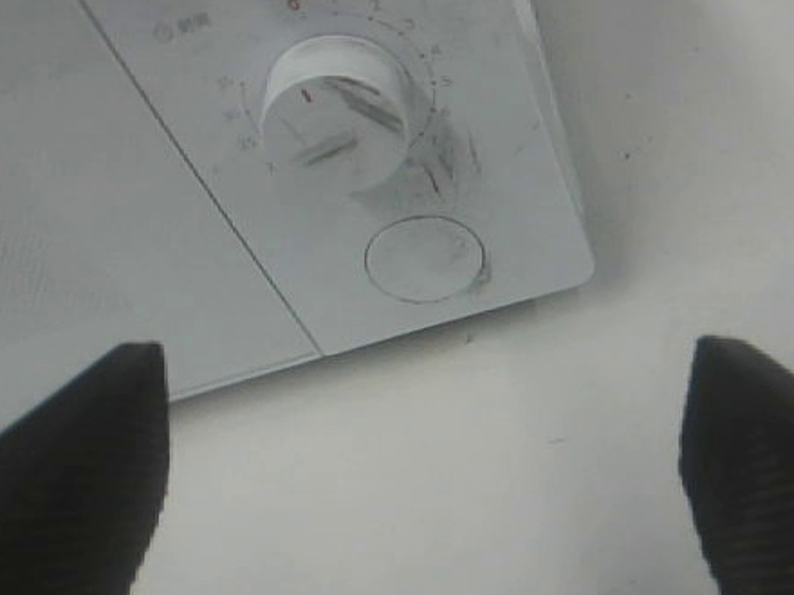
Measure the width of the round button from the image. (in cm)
I'd say 4 cm.
